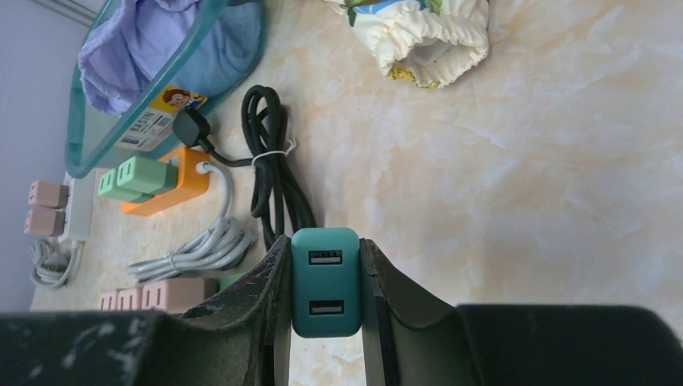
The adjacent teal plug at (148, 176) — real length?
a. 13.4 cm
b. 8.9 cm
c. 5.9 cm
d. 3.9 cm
c
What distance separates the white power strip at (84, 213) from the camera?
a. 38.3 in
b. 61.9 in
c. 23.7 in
c
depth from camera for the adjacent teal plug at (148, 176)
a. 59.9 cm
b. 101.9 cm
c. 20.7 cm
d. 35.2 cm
d
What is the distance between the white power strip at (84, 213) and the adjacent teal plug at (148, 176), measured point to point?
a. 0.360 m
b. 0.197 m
a
